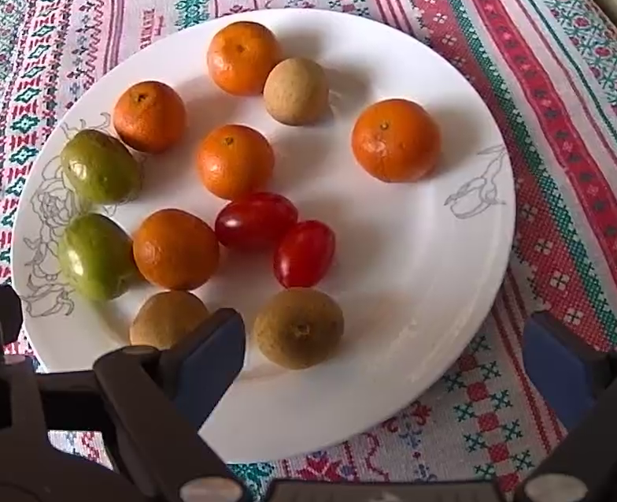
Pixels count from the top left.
Give the 3D distance separating point (133, 240) and point (266, 5).
(A) 15.7 centimeters
(B) 5.4 centimeters
(C) 9.3 centimeters
A
Where along the depth axis is point (133, 240), counting from the camera?
(A) 20.7 centimeters
(B) 29.9 centimeters
A
Is point (409, 327) more in the foreground than point (461, 136)?
(A) Yes
(B) No
A
Depth estimate for point (36, 222), please.
(A) 23.3 centimeters
(B) 59.6 centimeters
(C) 37.3 centimeters
(D) 95.4 centimeters
A
What is the depth value of point (475, 128)?
(A) 54.4 centimeters
(B) 22.3 centimeters
(C) 85.0 centimeters
(D) 34.8 centimeters
B
how about point (266, 5), is it farther than 20 centimeters from the camera
(A) No
(B) Yes
B
how far away is point (137, 381) from the camera in this shot
(A) 14.7 centimeters
(B) 5.1 centimeters
(C) 8.6 centimeters
(D) 25.1 centimeters
C
